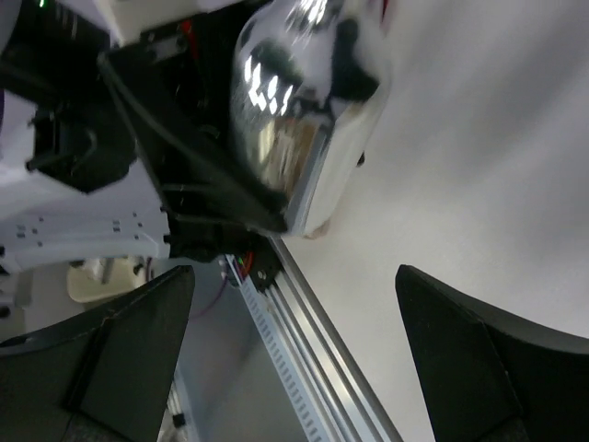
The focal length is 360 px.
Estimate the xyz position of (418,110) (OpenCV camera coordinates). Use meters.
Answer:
(0.126, -0.120, 0.377)

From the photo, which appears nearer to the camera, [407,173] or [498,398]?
[498,398]

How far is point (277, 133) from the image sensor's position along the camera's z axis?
0.180 m

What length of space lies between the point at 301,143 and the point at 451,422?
0.423ft

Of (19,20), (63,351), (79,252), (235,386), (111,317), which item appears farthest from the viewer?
(235,386)

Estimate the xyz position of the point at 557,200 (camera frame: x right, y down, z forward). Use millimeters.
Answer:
(201, -19, 277)

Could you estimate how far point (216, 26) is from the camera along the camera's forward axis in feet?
0.704

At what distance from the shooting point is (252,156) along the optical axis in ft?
0.641

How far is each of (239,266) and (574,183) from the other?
501 millimetres

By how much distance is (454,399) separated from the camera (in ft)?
0.310

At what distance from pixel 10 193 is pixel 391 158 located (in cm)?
37.2

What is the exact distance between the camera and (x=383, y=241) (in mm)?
406

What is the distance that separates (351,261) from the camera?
442mm

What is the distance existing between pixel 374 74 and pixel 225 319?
616 millimetres

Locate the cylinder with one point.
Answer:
(294, 101)

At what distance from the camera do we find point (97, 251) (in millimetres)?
460

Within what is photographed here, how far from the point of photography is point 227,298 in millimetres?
684

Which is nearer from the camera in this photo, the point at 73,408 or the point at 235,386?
the point at 73,408
